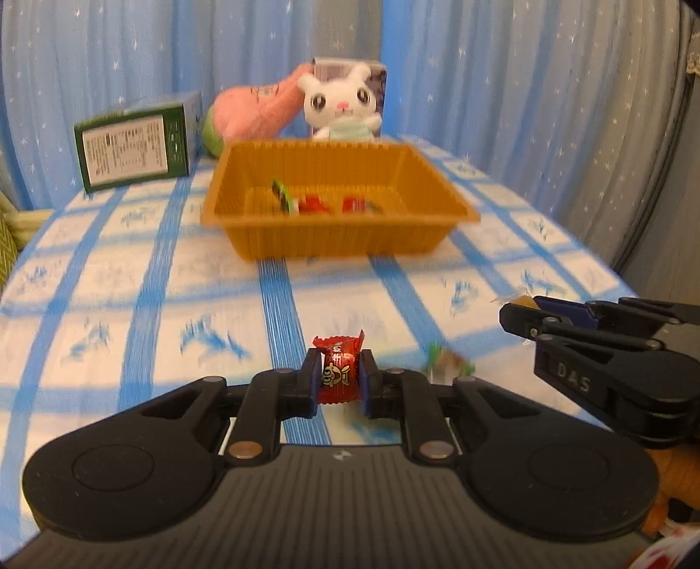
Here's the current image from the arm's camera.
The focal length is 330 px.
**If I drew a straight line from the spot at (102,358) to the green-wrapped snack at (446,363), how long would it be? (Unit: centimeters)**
Taking depth into account, the spot at (102,358) and the green-wrapped snack at (446,363) are 27.9 cm apart.

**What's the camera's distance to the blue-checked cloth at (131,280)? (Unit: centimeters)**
The distance between the lens and the blue-checked cloth at (131,280) is 29.0 cm.

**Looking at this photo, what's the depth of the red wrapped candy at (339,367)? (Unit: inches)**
The camera sees the red wrapped candy at (339,367) at a depth of 5.7 in.

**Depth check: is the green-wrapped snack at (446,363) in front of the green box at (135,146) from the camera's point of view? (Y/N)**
Y

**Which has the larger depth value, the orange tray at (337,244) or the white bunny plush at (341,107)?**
Measured from the camera, the farther of the orange tray at (337,244) and the white bunny plush at (341,107) is the white bunny plush.

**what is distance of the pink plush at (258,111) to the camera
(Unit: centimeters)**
From the lens, the pink plush at (258,111) is about 52.8 cm away.

